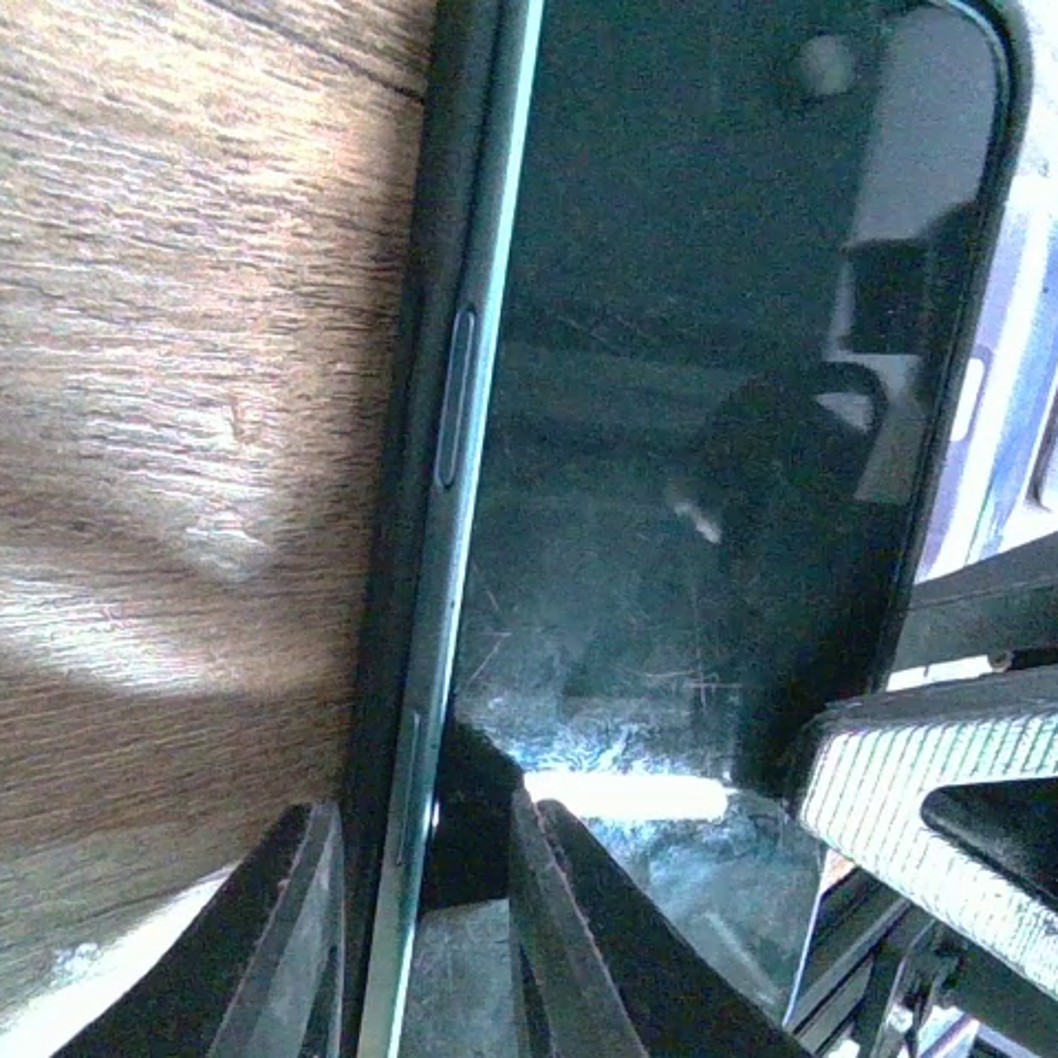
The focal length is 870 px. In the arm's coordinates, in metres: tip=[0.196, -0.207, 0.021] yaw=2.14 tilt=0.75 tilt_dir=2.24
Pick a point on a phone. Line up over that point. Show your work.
Phone: at (699, 486)
Where the gripper would land: (409, 839)
Error right in the image: about 0.044 m
Error up in the image: about 0.034 m
Image right, in the arm's axes = (cos(yaw), sin(yaw)) = (cos(2.14), sin(2.14)) = (-0.539, 0.842)
Image up, in the arm's axes = (-sin(yaw), cos(yaw)) = (-0.842, -0.539)
Move = error right * image right + error up * image up = 0.044 * (-0.539, 0.842) + 0.034 * (-0.842, -0.539) = (-0.052, 0.019) m
New position = tip + move = (0.196, -0.207) + (-0.052, 0.019) = (0.144, -0.188) m
Distance to move = sqrt((-0.052)^2 + 0.019^2) = 0.055 m
Lined up already (within 0.02 m)? 0.055 >= 0.02, so no
